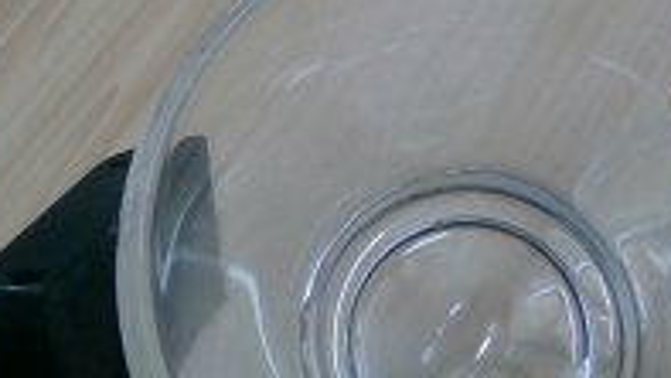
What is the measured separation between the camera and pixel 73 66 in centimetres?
36.4

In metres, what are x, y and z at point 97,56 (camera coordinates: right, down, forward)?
(-0.113, -0.064, 0.363)

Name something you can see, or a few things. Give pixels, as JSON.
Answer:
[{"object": "clear glass tumbler", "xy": [509, 246]}]

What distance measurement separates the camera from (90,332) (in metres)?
0.08

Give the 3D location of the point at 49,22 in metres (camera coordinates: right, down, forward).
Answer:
(-0.140, -0.083, 0.377)

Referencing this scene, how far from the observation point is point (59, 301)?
0.07m

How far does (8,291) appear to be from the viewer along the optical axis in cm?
7.0

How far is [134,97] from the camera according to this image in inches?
13.80

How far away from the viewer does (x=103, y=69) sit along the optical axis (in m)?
0.36

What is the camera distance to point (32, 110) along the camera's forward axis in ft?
1.18

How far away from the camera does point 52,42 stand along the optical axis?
1.220 ft
